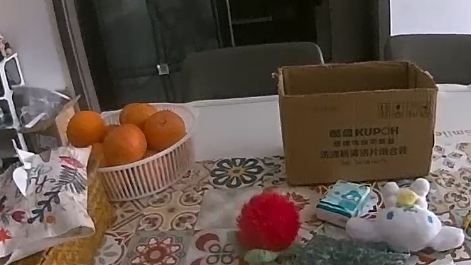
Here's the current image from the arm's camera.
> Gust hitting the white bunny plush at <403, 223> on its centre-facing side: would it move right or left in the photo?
right
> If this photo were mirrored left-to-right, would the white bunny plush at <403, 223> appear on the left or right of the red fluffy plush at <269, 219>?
left
